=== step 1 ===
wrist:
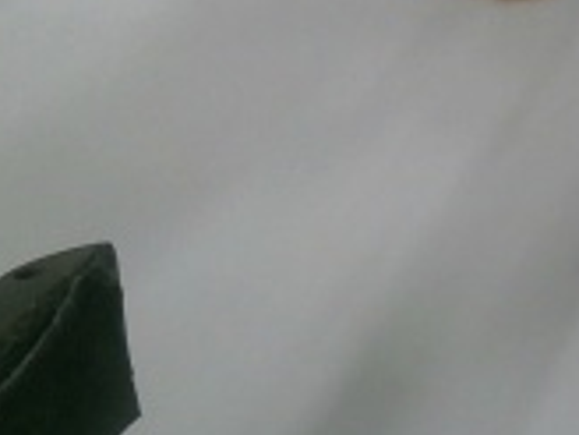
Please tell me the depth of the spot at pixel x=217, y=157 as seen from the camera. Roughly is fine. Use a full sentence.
The spot at pixel x=217, y=157 appears at a camera distance of 216 millimetres.
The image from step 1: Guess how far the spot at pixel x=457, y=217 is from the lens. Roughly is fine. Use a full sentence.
The spot at pixel x=457, y=217 appears at a camera distance of 209 millimetres.
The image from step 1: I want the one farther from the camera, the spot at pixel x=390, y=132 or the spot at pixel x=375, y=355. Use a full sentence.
From the camera's viewpoint, the farther of the spot at pixel x=390, y=132 and the spot at pixel x=375, y=355 is the spot at pixel x=390, y=132.
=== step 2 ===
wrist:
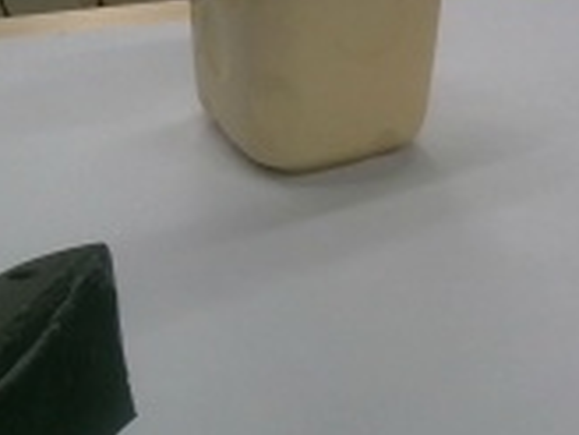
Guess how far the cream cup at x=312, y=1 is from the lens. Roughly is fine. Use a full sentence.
Seen from the camera, the cream cup at x=312, y=1 lies at a depth of 264 millimetres.
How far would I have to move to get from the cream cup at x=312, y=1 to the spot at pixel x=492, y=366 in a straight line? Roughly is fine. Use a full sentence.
The Euclidean distance from the cream cup at x=312, y=1 to the spot at pixel x=492, y=366 measures 135 millimetres.
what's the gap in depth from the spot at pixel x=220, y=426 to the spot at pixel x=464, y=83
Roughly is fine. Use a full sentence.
The depth of the spot at pixel x=464, y=83 exceeds that of the spot at pixel x=220, y=426 by 190 millimetres.
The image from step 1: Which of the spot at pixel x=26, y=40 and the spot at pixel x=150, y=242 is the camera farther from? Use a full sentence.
Of the spot at pixel x=26, y=40 and the spot at pixel x=150, y=242, the camera is farther from the spot at pixel x=26, y=40.
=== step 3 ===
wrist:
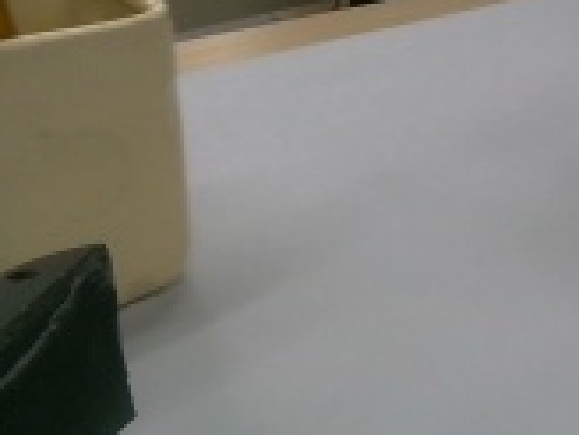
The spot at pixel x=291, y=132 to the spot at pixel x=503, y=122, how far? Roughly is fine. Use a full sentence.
The spot at pixel x=503, y=122 lies at a distance from the spot at pixel x=291, y=132 of about 123 millimetres.
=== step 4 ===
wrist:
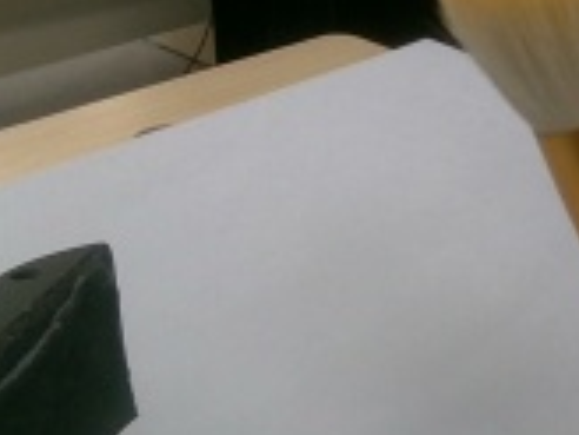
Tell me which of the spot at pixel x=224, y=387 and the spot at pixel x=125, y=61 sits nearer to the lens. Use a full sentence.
Weighing the spot at pixel x=224, y=387 against the spot at pixel x=125, y=61 for camera distance, the nearer is the spot at pixel x=224, y=387.
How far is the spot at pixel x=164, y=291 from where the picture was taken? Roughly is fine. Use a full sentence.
The spot at pixel x=164, y=291 appears at a camera distance of 360 millimetres.
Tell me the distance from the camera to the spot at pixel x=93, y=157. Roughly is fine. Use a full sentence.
The camera sees the spot at pixel x=93, y=157 at a depth of 466 millimetres.
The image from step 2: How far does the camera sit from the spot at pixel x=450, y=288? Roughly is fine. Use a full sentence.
In camera coordinates, the spot at pixel x=450, y=288 has a depth of 247 millimetres.
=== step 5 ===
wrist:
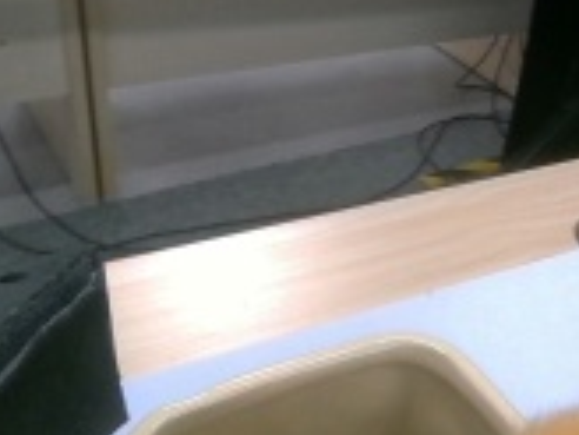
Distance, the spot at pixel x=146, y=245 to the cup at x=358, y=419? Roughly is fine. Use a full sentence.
The vector from the spot at pixel x=146, y=245 to the cup at x=358, y=419 has a length of 1357 millimetres.
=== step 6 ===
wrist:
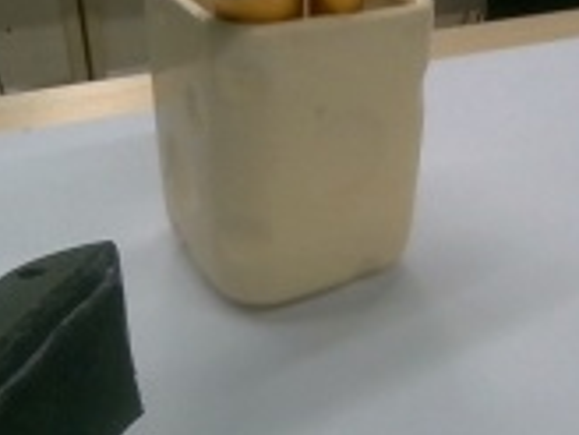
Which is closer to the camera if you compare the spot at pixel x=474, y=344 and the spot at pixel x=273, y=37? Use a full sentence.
Of the spot at pixel x=474, y=344 and the spot at pixel x=273, y=37, the shallower in depth is the spot at pixel x=273, y=37.
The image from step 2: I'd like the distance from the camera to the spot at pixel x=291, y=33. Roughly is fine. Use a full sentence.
The estimated depth of the spot at pixel x=291, y=33 from the camera is 269 millimetres.
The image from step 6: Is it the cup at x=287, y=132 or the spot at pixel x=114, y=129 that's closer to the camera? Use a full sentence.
Looking at the cup at x=287, y=132 and the spot at pixel x=114, y=129, the camera sits closer to the cup at x=287, y=132.
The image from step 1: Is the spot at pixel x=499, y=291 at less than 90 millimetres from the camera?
no
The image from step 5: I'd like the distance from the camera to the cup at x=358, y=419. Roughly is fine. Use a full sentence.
The image puts the cup at x=358, y=419 at a depth of 187 millimetres.
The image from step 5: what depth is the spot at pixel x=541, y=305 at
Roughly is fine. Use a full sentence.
Relative to the camera, the spot at pixel x=541, y=305 sits at a depth of 359 millimetres.
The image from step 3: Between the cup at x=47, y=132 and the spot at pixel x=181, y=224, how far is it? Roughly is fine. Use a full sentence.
The spot at pixel x=181, y=224 and the cup at x=47, y=132 sit about 66 millimetres from each other.
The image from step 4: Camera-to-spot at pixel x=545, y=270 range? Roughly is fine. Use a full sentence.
The spot at pixel x=545, y=270 lies at roughly 372 millimetres from the camera.
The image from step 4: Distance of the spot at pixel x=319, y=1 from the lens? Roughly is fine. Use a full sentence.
Looking through the camera, the spot at pixel x=319, y=1 is about 1532 millimetres away.
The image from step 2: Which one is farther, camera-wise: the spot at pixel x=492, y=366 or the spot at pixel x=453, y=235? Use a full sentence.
Comparing the spot at pixel x=492, y=366 with the spot at pixel x=453, y=235, the object at greater depth is the spot at pixel x=453, y=235.
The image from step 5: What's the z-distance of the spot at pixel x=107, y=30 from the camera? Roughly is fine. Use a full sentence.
The spot at pixel x=107, y=30 appears at a camera distance of 1397 millimetres.
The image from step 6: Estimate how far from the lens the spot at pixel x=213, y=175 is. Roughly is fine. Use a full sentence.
The spot at pixel x=213, y=175 lies at roughly 257 millimetres from the camera.
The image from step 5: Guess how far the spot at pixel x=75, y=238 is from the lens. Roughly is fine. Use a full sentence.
The camera sees the spot at pixel x=75, y=238 at a depth of 1520 millimetres.
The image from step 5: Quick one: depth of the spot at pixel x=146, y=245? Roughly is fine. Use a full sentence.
The image puts the spot at pixel x=146, y=245 at a depth of 1514 millimetres.
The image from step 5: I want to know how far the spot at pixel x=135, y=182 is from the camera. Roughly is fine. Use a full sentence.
From the lens, the spot at pixel x=135, y=182 is about 1662 millimetres away.
